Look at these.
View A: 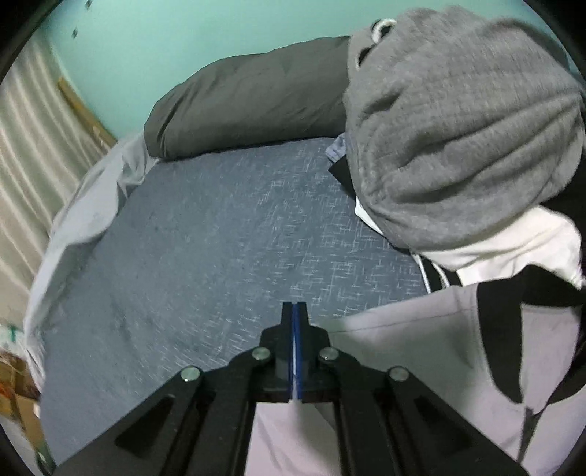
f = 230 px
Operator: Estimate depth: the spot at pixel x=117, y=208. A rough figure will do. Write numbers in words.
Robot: sixty-four centimetres
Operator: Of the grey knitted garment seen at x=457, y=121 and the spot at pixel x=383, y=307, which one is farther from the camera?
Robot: the spot at pixel x=383, y=307
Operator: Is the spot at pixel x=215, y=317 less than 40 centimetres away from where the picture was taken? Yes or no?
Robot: yes
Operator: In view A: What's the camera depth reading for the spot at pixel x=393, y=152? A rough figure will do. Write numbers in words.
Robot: seventeen centimetres
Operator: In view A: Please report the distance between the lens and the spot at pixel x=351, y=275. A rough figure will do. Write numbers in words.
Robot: twenty-two centimetres
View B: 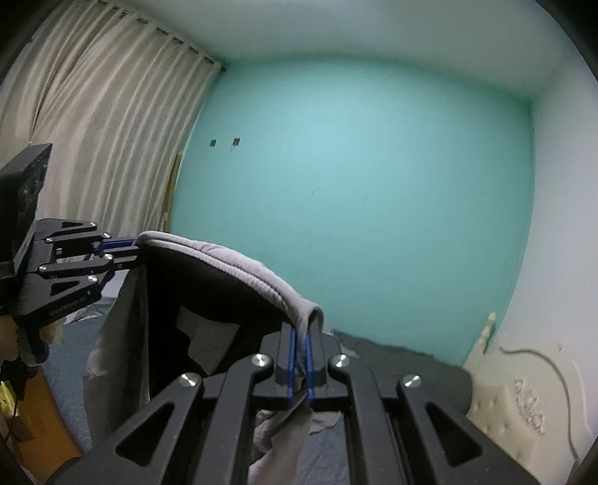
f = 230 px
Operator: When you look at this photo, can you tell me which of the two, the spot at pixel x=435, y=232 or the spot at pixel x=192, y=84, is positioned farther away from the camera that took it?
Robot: the spot at pixel x=192, y=84
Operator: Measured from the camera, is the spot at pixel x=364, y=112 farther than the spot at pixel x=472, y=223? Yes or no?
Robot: yes
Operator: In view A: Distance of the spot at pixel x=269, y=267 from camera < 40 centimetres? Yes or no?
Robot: yes
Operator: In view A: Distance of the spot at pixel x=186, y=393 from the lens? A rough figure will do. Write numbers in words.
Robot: six centimetres
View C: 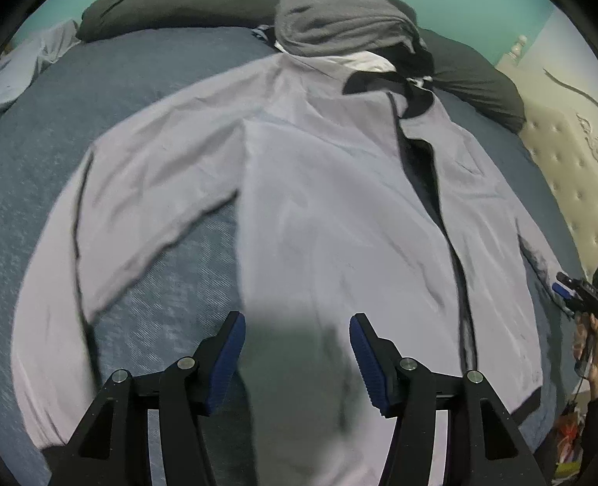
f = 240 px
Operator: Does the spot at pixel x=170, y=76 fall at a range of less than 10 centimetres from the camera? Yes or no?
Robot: no
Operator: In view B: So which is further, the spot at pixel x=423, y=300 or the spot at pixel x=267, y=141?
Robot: the spot at pixel x=267, y=141
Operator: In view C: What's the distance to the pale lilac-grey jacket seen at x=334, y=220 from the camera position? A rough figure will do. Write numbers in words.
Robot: twenty-two centimetres
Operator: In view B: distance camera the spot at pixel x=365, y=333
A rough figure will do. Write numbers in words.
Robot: one hundred thirty-one centimetres
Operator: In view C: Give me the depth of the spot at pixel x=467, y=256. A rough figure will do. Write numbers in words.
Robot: twenty-seven centimetres
